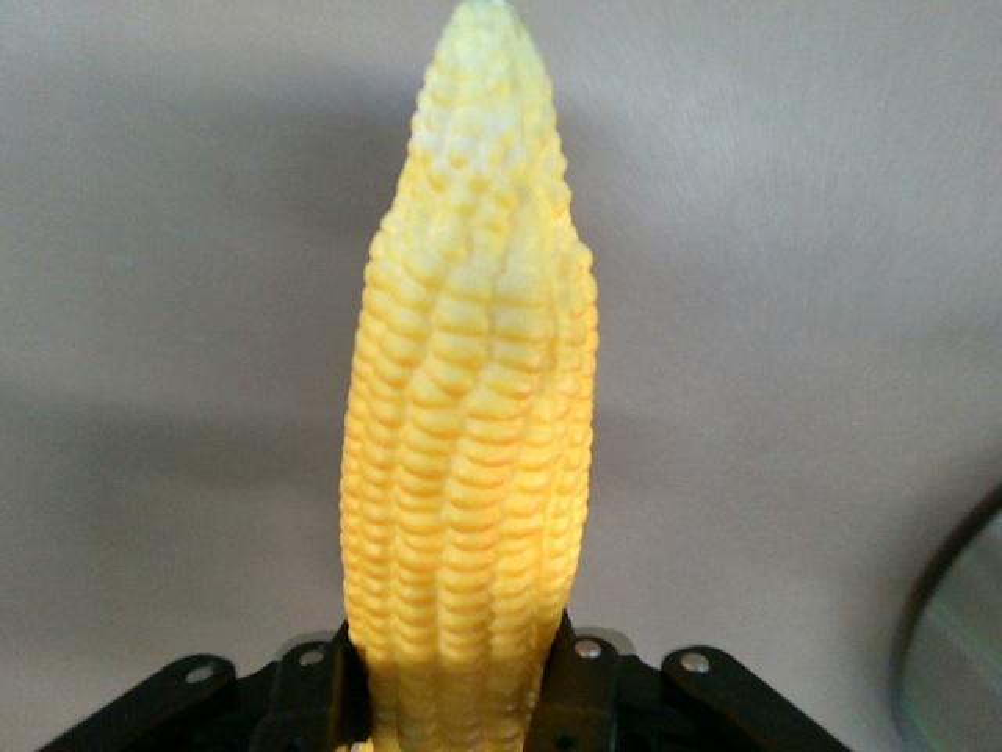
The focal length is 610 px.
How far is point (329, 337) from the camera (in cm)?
20.1
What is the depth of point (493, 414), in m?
0.095
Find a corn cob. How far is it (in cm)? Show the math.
Location: (467, 423)
Edge pixels: (352, 370), (591, 385)
Apparent size = sqrt((591 - 352)**2 + (385 - 370)**2) = 239 px
Real size ~ 4.1 cm
Distance from the camera = focal length * real size / apparent size = 610 * 4.1 / 239 = 10.5 cm
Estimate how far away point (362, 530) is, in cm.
10.9
